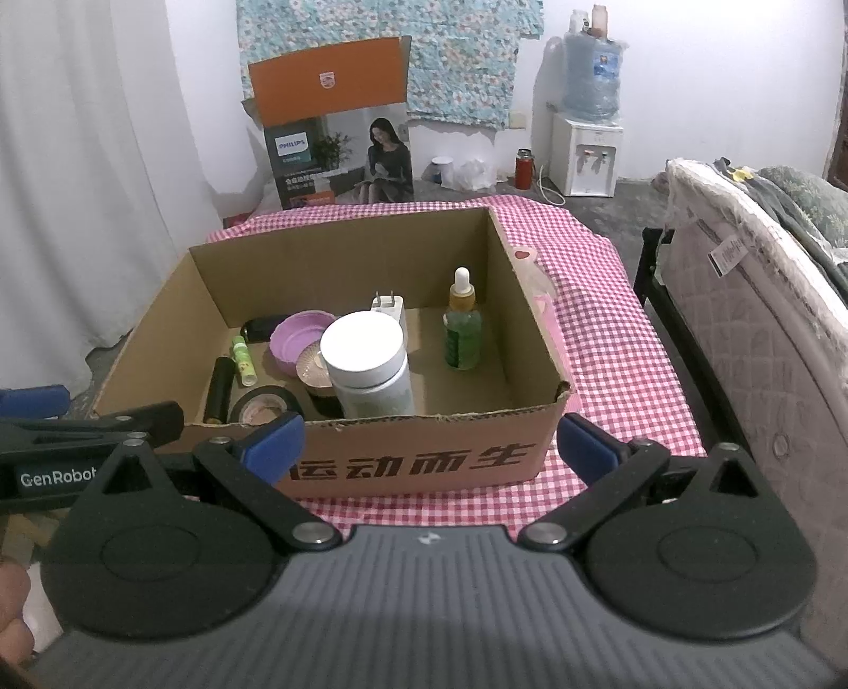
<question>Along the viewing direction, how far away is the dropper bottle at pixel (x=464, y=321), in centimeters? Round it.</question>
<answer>It's about 32cm away.</answer>
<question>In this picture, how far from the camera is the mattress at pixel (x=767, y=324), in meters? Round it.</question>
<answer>Depth: 0.43m.</answer>
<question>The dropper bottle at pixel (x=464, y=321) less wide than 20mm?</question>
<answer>Nope</answer>
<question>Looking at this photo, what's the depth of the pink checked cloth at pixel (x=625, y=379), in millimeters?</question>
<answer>The pink checked cloth at pixel (x=625, y=379) sits about 341mm away.</answer>
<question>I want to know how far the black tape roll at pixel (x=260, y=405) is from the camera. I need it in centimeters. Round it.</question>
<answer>Somewhere near 33cm.</answer>
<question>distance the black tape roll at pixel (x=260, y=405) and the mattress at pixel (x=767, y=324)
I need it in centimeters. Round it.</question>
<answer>Around 66cm.</answer>
